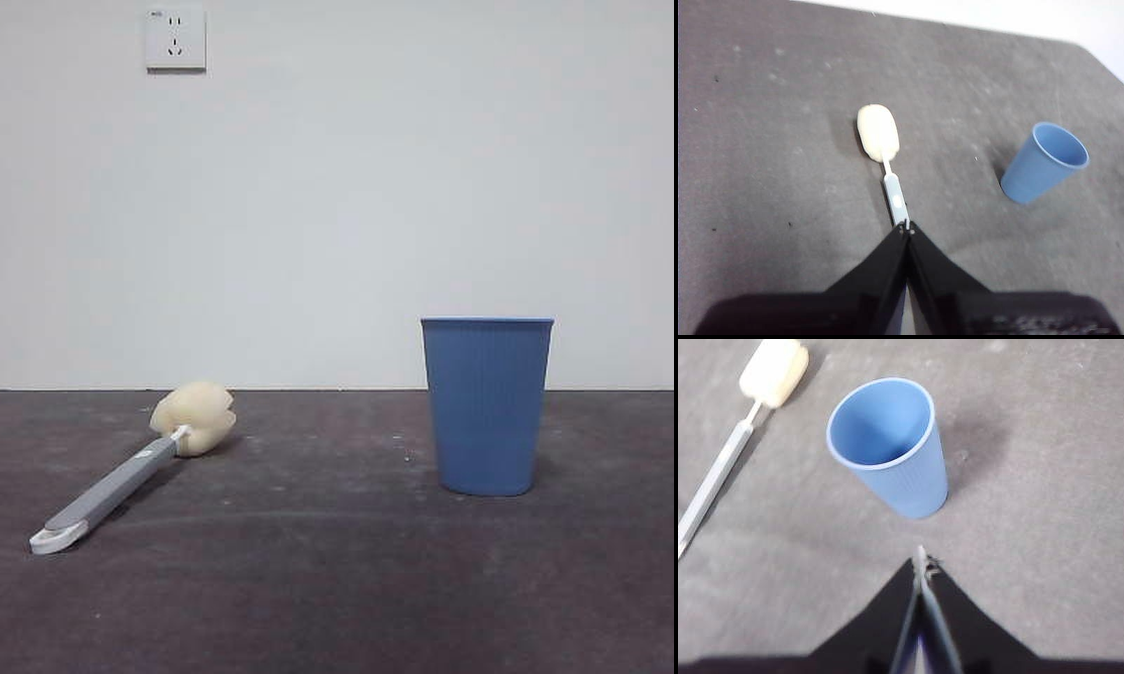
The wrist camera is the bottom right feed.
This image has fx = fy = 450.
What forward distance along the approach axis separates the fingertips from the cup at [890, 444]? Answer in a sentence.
Only counting the approach direction, the cup at [890, 444] is forward of the fingertip plane by 0.257 m.
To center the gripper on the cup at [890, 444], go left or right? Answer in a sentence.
To reach the cup at [890, 444], the hand has to go left.
